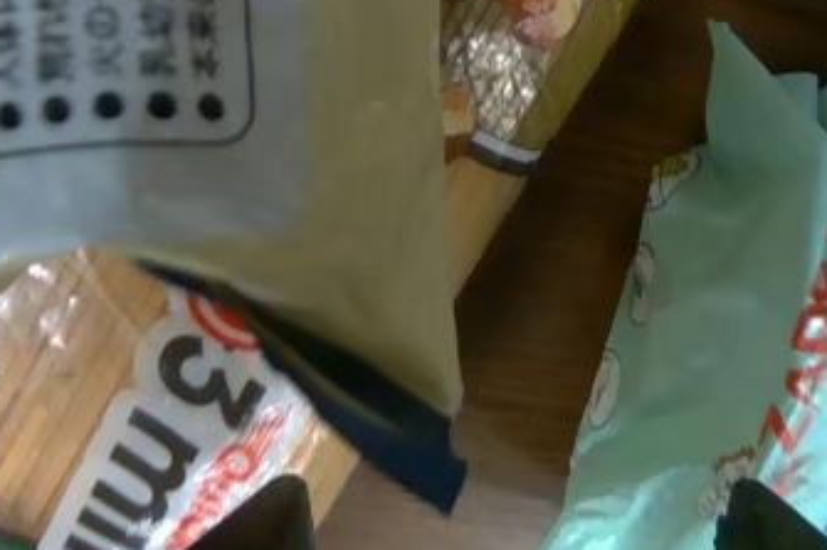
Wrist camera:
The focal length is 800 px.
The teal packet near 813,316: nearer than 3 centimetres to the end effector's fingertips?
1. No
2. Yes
1. No
